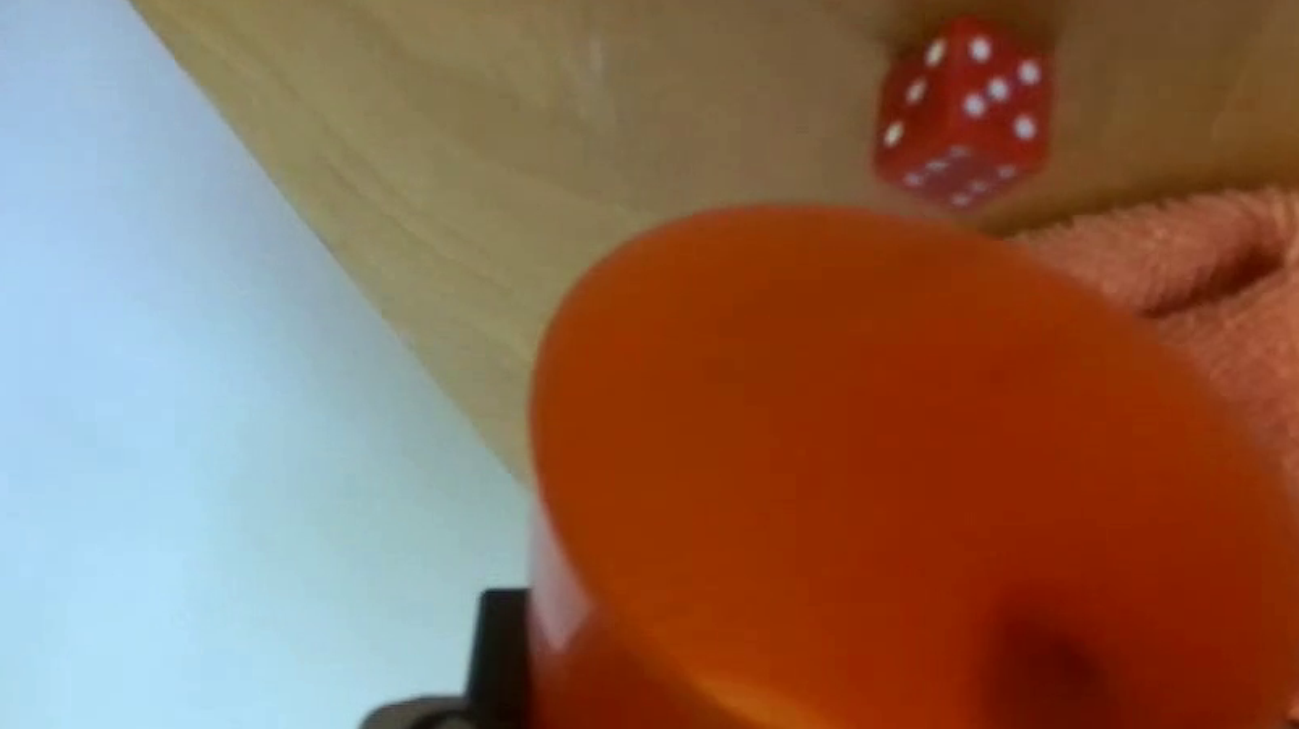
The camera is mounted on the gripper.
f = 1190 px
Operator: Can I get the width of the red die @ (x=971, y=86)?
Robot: 20 mm
